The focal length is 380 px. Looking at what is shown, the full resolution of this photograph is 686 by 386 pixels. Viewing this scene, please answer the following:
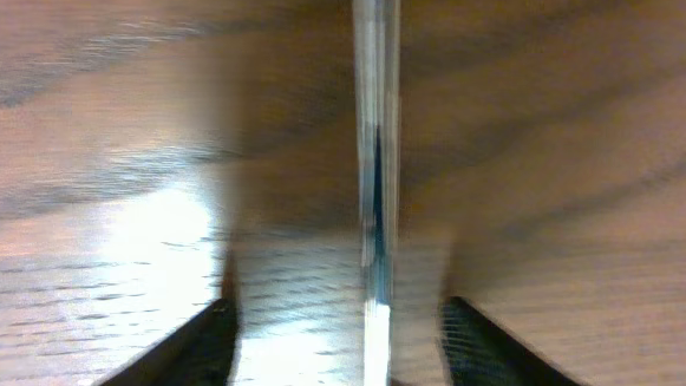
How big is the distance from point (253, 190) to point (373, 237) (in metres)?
0.030

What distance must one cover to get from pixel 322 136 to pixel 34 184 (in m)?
0.064

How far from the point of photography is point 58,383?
0.328ft

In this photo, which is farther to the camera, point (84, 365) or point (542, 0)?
point (84, 365)

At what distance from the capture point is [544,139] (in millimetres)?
84

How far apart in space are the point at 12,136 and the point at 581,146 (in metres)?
0.122

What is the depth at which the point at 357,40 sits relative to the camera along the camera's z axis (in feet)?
0.246

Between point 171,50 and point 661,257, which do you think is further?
point 661,257

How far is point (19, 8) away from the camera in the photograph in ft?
0.227

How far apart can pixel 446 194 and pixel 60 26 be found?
0.281 feet

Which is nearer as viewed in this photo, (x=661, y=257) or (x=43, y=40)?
(x=43, y=40)

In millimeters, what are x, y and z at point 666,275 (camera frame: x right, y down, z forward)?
(82, 21, 99)

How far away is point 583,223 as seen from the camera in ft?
0.303

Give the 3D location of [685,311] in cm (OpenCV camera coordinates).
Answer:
(9.1, 3.1, 10.3)

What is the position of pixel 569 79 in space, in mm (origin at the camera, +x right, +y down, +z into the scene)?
(47, -24, 80)

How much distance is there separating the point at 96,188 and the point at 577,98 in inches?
4.16

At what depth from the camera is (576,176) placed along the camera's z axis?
88 millimetres

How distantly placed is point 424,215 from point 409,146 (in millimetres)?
17

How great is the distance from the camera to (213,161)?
0.082 m

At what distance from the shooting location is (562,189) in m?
0.089

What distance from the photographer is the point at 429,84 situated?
7.9 centimetres
